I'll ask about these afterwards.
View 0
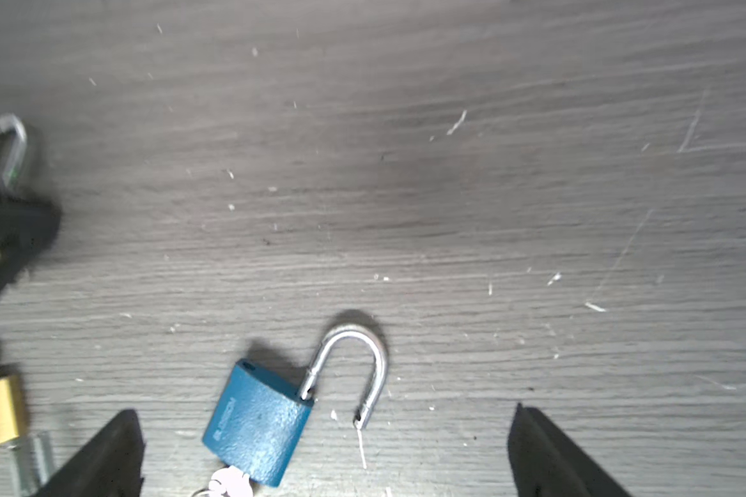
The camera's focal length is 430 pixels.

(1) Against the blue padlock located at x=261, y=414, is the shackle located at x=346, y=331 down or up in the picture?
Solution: up
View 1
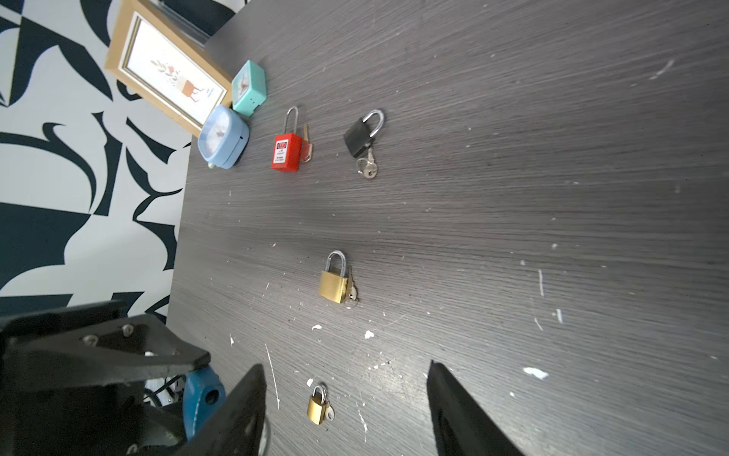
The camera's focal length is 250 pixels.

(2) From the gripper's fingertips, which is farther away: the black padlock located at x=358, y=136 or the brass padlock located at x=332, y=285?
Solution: black padlock
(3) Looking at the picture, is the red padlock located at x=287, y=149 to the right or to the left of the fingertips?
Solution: left
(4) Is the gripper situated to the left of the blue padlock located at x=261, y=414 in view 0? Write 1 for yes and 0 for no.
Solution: 0
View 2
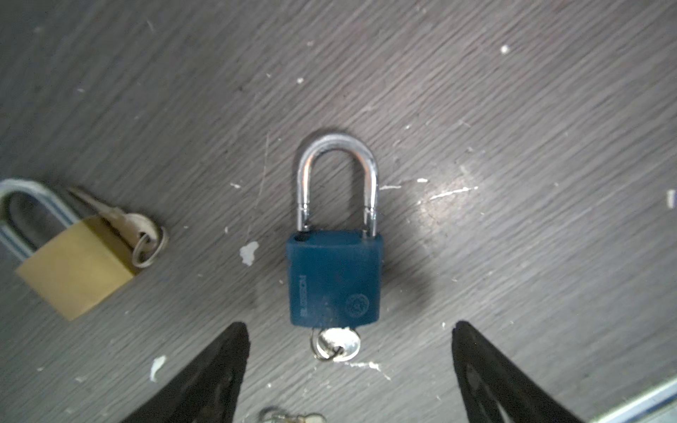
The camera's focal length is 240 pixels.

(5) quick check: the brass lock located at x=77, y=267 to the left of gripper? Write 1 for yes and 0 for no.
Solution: 1
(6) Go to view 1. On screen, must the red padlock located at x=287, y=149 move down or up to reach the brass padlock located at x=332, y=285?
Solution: down
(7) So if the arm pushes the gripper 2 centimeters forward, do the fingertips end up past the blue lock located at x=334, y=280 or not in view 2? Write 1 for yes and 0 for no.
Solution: 1
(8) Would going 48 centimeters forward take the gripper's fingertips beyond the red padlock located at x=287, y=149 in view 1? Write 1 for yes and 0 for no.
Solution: 1
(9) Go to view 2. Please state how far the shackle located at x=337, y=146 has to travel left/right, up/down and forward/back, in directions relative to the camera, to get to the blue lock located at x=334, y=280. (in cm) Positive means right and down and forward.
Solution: (-0.1, 4.8, 0.2)
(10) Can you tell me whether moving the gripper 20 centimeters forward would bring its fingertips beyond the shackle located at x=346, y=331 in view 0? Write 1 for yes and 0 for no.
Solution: 1
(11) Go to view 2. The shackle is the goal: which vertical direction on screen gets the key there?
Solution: up
